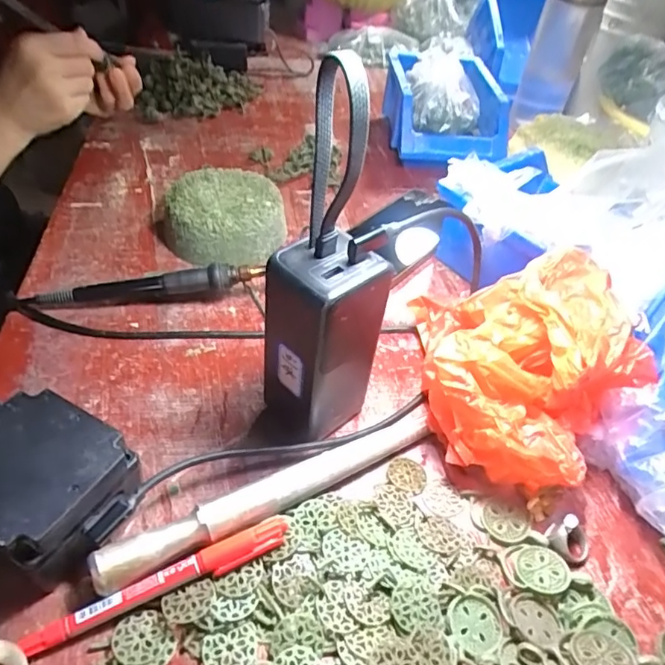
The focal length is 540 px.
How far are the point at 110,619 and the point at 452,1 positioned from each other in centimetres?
111.3

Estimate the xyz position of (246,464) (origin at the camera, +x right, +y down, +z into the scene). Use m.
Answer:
(-0.055, 0.083, 0.344)

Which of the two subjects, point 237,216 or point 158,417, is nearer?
point 158,417

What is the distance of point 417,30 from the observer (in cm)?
100.5

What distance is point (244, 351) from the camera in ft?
1.37

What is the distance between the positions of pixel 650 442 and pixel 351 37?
36.70 inches

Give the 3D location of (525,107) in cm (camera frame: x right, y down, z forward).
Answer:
(28.8, -33.5, 80.9)

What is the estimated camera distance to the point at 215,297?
45.0 centimetres

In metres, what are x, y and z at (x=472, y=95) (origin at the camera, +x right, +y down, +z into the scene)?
(0.175, -0.296, 0.680)

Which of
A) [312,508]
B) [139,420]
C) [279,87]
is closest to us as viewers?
[312,508]

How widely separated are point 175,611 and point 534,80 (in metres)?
0.80

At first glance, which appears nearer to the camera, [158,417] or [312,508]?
[312,508]

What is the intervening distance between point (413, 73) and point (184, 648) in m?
0.66

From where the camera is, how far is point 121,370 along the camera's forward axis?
389mm

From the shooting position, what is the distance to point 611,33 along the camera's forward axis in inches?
29.96

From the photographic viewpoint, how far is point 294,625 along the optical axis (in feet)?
0.90

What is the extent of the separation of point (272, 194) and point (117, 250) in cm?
14.9

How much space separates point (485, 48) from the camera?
849 millimetres

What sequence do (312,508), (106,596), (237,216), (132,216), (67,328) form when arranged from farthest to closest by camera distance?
1. (132,216)
2. (237,216)
3. (67,328)
4. (312,508)
5. (106,596)

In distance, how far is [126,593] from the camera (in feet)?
0.89

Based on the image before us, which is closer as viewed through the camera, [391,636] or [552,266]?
[391,636]

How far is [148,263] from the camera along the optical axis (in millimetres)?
484

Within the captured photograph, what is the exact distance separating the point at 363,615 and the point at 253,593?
0.06 m
